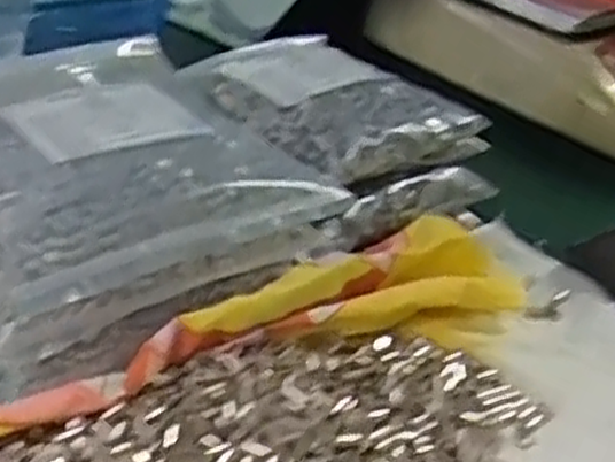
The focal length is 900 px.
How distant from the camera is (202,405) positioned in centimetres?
44.4

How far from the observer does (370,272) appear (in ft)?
1.647

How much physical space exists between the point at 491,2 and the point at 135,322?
0.465 metres

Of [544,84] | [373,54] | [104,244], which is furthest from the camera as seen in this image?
[373,54]

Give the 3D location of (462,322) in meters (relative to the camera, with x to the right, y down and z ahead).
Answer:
(0.091, 0.054, 0.539)

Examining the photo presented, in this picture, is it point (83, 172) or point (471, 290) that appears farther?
point (471, 290)

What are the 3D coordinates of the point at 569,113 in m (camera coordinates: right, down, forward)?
(0.209, -0.094, 0.731)

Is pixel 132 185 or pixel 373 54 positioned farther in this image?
pixel 373 54

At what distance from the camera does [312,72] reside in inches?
24.18

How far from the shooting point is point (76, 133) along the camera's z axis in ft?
1.519

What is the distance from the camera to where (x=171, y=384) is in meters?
0.457

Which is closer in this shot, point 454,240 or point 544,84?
point 454,240

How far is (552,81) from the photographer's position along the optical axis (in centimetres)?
75.4

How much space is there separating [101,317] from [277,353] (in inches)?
4.01

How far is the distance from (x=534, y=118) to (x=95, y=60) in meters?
0.385

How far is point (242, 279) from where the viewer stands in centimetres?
48.3

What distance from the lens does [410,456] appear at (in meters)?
0.434

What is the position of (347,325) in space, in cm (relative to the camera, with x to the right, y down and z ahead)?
(2.2, 5.3, 51.3)

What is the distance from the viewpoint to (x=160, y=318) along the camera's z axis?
0.457m

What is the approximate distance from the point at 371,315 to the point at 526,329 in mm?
100

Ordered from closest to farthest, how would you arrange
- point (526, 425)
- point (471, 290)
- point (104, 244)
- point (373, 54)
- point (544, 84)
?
point (104, 244), point (526, 425), point (471, 290), point (544, 84), point (373, 54)

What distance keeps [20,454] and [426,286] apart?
238mm

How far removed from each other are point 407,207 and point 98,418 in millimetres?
239
